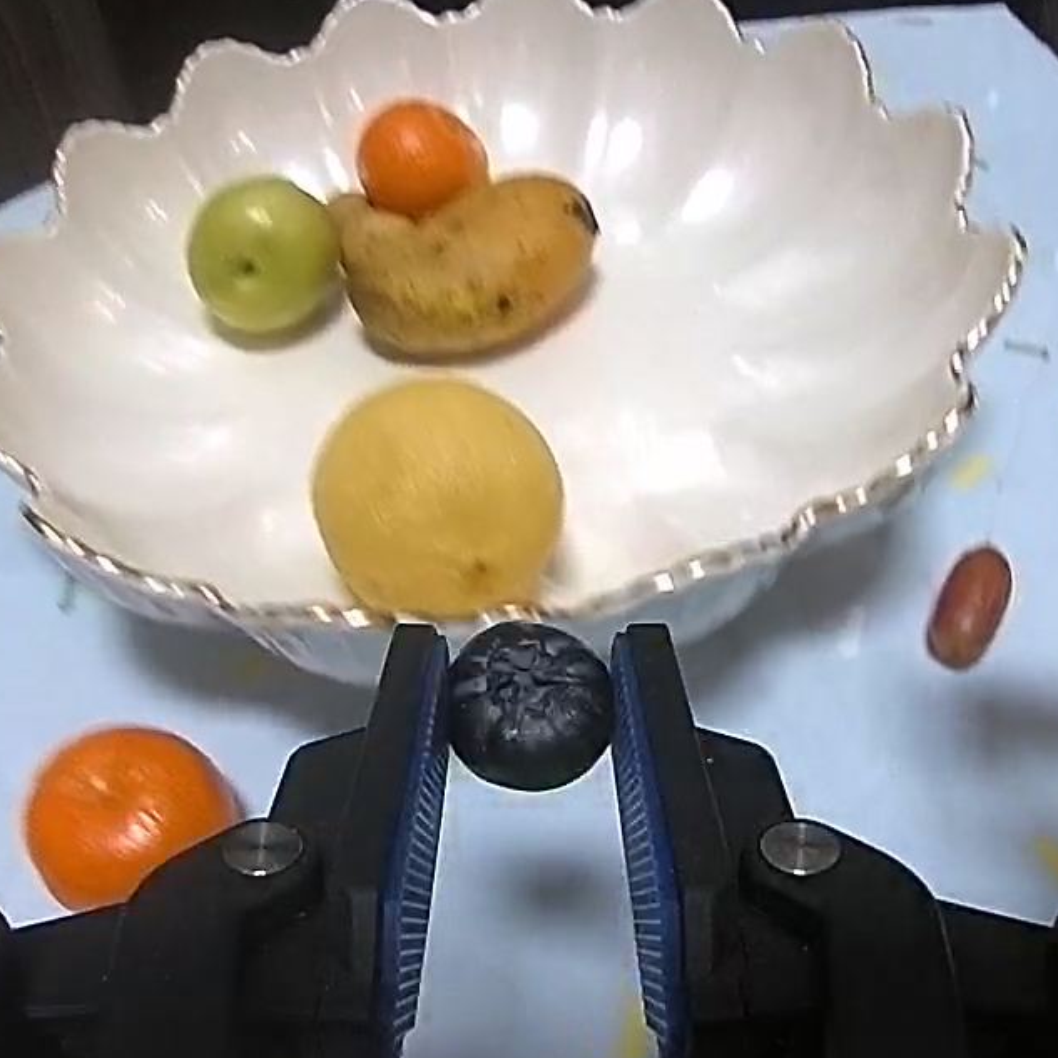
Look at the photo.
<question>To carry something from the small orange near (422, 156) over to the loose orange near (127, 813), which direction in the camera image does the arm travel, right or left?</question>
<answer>left</answer>
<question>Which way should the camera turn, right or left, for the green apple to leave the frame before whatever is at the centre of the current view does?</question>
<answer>right</answer>
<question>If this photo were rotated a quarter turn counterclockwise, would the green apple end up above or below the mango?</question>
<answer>below</answer>
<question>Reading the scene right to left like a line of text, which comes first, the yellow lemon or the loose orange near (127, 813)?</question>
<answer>the yellow lemon</answer>
